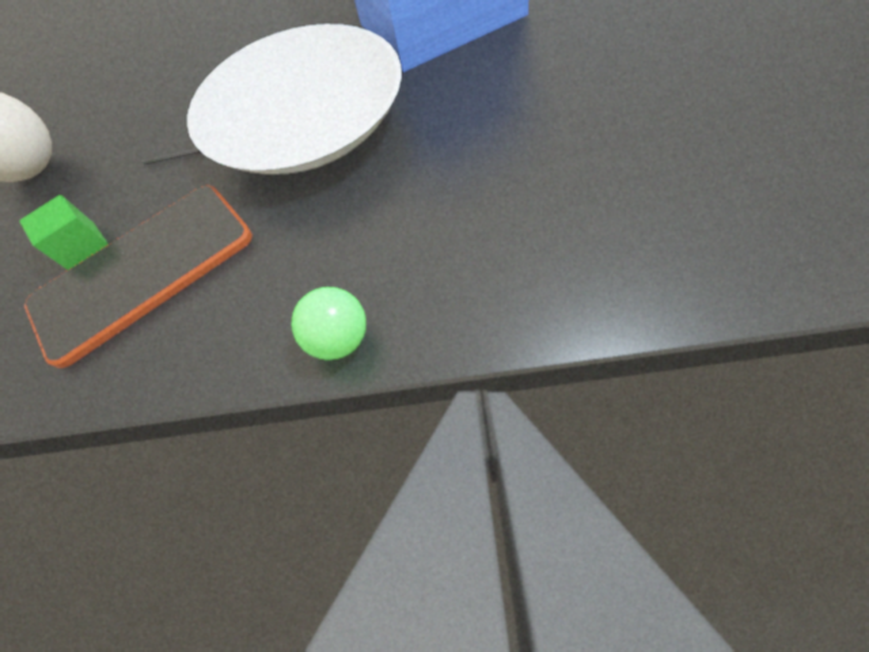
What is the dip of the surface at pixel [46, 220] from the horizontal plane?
0°
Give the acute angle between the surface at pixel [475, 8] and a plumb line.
0°
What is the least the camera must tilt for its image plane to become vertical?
61°
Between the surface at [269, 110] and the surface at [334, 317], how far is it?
239 millimeters
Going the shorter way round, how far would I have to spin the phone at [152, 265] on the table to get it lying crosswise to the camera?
40°
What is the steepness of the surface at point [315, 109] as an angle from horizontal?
0°
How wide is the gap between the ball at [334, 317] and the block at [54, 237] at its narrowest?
184 millimeters
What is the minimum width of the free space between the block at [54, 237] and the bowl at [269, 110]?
92 millimeters
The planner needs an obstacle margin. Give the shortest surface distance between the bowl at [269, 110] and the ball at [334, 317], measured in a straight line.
97 millimeters
